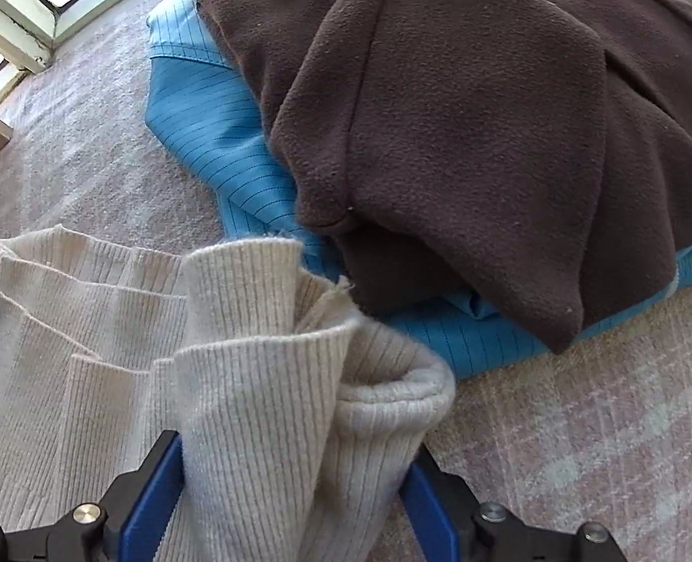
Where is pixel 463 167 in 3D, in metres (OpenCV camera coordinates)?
(0.030, -0.029, 0.092)

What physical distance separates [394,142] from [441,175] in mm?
15

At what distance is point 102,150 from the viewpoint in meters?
0.180

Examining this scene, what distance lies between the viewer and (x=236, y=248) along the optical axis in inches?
3.78

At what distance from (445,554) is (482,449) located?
0.216 feet

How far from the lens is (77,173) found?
0.180m

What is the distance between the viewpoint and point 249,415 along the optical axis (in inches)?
3.44

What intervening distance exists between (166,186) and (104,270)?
4.9cm

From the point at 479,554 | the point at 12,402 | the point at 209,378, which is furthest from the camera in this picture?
the point at 12,402

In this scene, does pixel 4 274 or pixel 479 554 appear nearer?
pixel 479 554

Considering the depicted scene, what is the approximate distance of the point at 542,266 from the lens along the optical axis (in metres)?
0.092

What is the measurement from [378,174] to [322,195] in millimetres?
15

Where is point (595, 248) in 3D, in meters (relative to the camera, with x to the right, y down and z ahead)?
(0.073, -0.012, 0.095)

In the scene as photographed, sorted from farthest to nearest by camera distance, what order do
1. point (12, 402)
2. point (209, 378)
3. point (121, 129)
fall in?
1. point (121, 129)
2. point (12, 402)
3. point (209, 378)

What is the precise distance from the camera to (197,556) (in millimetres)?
90

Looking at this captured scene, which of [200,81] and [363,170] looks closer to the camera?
[363,170]

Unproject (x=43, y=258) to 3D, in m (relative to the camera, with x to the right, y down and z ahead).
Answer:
(-0.150, -0.017, 0.149)

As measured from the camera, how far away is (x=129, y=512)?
6.4 cm

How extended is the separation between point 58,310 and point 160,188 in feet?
0.248

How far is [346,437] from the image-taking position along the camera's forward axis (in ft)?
0.321

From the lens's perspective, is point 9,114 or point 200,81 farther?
point 9,114

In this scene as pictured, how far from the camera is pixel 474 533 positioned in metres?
0.070

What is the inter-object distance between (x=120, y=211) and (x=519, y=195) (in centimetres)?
17.1
